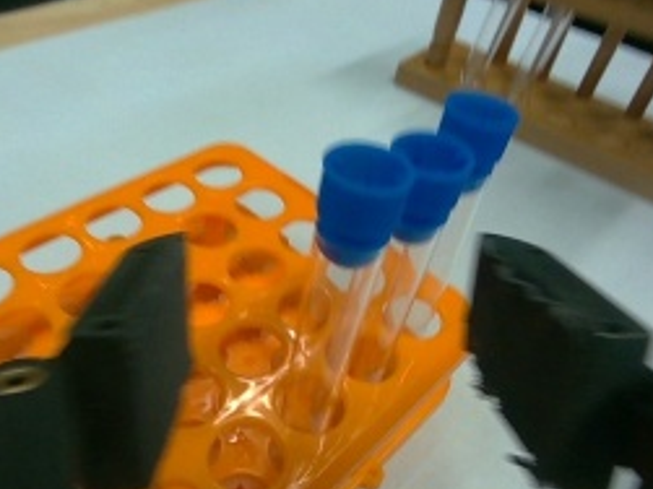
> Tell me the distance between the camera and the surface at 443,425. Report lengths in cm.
20.2
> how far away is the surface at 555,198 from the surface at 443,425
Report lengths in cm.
16.3
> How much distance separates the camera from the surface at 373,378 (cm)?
15.3
